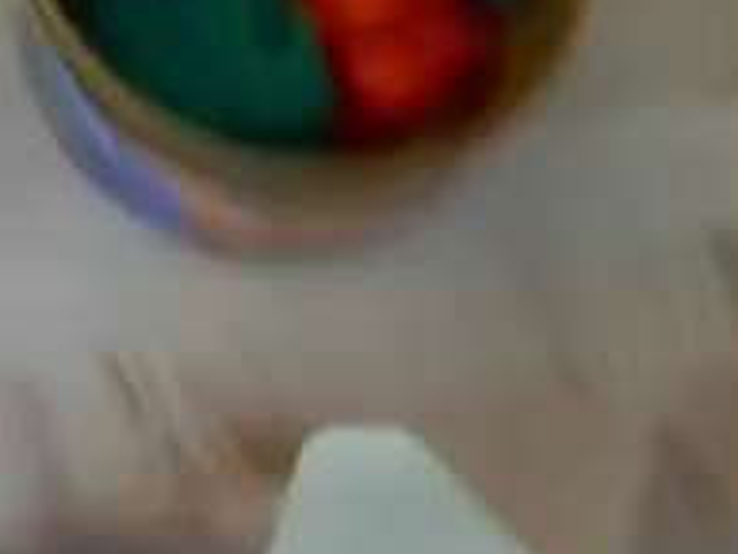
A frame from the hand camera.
the point at [342, 85] z distance from camera: 384 millimetres.
the point at [644, 192] z distance from camera: 456 millimetres.
the point at [5, 85] z distance from camera: 421 millimetres.
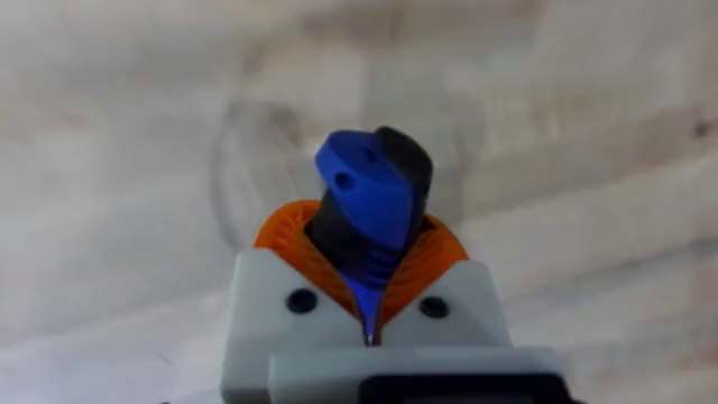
the point at [564, 299] z distance from camera: 375 millimetres.
the point at [679, 99] z distance from camera: 350 millimetres.
the point at [577, 171] z distance from camera: 352 millimetres.
